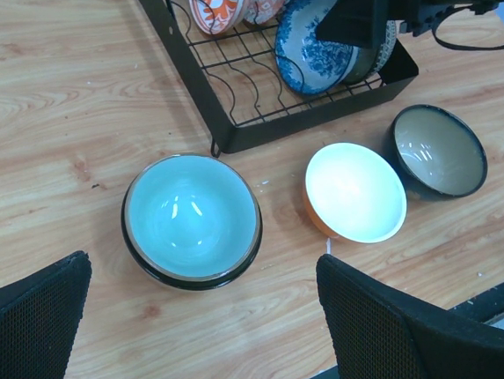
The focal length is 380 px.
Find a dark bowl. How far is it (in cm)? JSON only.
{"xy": [434, 150], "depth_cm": 47.5}
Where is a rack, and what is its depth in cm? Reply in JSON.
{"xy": [255, 112], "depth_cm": 48.6}
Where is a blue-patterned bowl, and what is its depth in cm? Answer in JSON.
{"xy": [314, 62], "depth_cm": 47.5}
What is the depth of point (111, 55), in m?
0.477
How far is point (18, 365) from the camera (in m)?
0.093
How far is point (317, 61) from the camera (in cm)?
47.3
